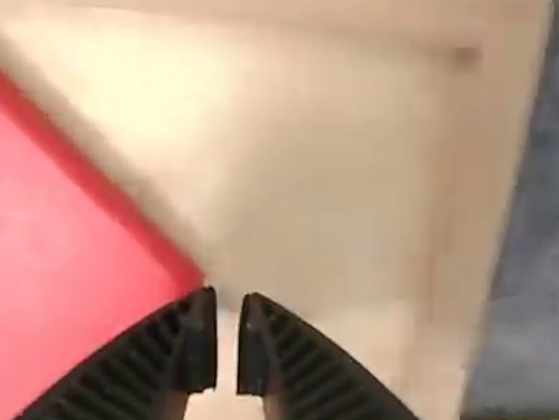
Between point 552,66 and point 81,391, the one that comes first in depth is point 81,391.
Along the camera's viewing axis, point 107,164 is 12.6 cm out.
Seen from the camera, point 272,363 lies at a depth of 10.6 cm.
